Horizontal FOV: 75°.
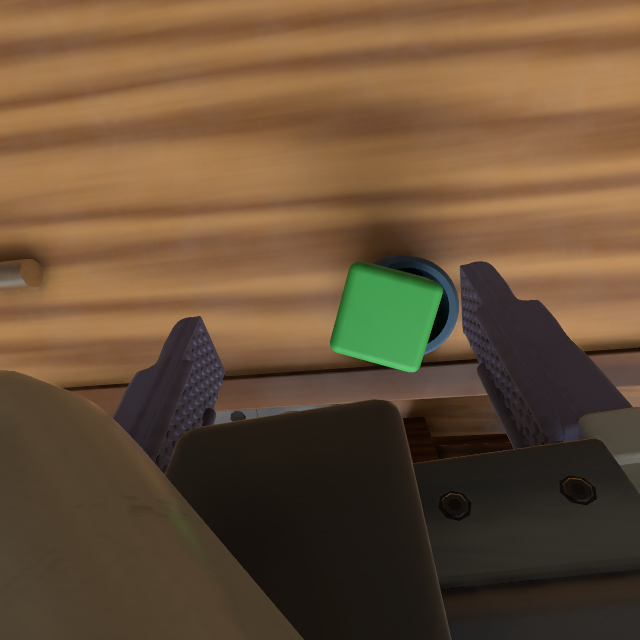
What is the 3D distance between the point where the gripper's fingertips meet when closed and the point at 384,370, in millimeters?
211

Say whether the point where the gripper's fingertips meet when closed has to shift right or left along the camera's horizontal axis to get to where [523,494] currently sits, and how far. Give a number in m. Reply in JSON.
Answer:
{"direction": "right", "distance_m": 0.026}

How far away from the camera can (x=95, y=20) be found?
0.35 meters

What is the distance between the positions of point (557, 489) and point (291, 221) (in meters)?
0.32

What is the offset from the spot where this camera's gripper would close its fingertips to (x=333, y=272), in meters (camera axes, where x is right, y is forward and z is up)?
(0.007, 0.201, 0.042)

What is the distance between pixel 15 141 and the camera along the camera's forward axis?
370mm

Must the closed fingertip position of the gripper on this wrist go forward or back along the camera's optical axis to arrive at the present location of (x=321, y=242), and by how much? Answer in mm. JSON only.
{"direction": "forward", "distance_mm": 198}

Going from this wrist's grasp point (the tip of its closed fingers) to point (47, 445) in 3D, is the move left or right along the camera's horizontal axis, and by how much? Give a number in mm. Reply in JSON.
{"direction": "left", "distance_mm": 23}

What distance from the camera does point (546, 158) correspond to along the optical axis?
0.33 metres

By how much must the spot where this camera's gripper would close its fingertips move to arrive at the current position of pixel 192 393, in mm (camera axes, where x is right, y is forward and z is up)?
(-47, -22, -23)

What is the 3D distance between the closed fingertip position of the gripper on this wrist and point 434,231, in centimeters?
22.0

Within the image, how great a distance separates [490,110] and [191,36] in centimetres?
24.8

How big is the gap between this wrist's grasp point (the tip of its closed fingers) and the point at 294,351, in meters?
0.22

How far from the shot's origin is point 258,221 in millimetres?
359

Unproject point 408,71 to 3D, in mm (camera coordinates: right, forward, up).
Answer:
(69, 328, 195)

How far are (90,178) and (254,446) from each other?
0.40 metres

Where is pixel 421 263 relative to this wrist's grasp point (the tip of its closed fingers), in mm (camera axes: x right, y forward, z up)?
(58, 100, 36)

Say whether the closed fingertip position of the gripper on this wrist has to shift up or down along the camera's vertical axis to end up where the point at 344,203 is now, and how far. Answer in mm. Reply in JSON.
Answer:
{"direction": "up", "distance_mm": 98}

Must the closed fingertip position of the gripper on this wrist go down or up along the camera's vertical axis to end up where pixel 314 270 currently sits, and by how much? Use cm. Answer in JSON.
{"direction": "up", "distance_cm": 4.4}

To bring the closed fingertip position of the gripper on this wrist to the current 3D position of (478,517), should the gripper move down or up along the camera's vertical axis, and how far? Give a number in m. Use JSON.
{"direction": "down", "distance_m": 0.028}
